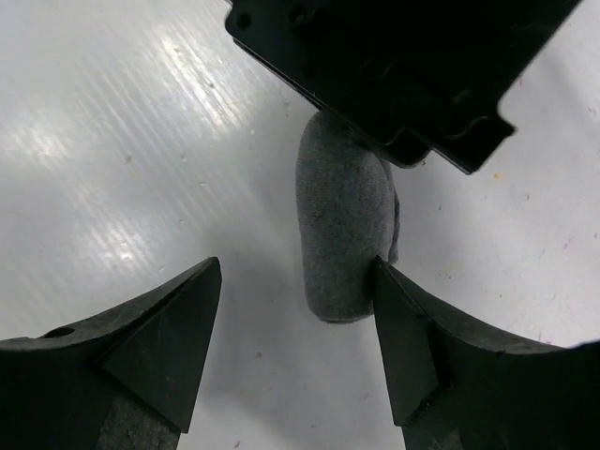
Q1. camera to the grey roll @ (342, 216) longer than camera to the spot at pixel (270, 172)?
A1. no

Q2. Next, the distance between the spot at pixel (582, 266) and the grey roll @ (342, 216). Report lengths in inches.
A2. Approximately 6.3 inches.

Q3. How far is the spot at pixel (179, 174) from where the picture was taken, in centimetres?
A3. Depth: 16.8 centimetres.

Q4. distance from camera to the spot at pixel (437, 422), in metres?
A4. Roughly 0.075 metres.

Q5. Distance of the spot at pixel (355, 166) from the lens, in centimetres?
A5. Depth: 13.4 centimetres.

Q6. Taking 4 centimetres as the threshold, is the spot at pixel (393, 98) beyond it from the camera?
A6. yes

